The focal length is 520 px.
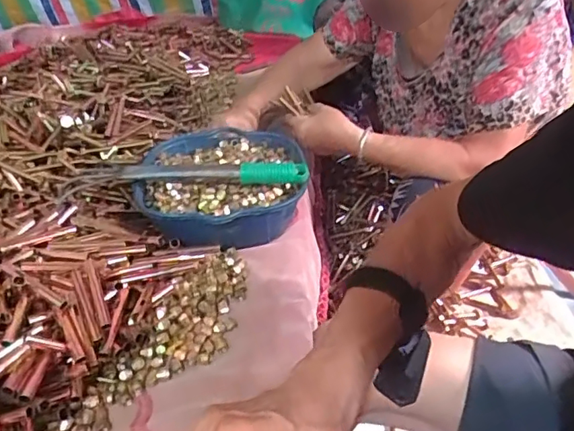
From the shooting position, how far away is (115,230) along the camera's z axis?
64.3 centimetres

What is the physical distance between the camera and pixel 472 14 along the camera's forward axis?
0.764 meters

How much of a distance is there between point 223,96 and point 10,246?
65.0 centimetres

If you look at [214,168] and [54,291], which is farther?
[214,168]

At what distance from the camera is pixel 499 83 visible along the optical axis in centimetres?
72.5

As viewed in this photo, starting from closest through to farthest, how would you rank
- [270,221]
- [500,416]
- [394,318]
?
1. [394,318]
2. [500,416]
3. [270,221]

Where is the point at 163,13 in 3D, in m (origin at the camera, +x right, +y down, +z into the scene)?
(-0.355, -0.579, 1.486)

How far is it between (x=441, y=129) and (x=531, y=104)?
169mm

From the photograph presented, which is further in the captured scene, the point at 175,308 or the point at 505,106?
the point at 505,106

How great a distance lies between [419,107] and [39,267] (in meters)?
0.658

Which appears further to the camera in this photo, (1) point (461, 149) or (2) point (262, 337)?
(1) point (461, 149)

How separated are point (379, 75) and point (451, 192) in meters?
0.587

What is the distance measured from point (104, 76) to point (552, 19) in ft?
2.412

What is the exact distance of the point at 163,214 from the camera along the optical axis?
2.045ft

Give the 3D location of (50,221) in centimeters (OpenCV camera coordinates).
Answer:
(-28.1, 0.7, 61.7)

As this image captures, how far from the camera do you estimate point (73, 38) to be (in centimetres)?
140.0

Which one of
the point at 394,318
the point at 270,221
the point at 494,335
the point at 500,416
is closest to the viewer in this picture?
the point at 394,318

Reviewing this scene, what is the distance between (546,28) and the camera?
2.329ft

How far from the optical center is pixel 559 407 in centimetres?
50.7

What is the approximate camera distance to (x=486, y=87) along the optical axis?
74.1 centimetres

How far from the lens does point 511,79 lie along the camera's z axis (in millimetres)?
719

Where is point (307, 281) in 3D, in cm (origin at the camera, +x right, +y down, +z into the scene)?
(2.4, 8.0, 62.3)

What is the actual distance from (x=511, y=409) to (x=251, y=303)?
0.955 feet
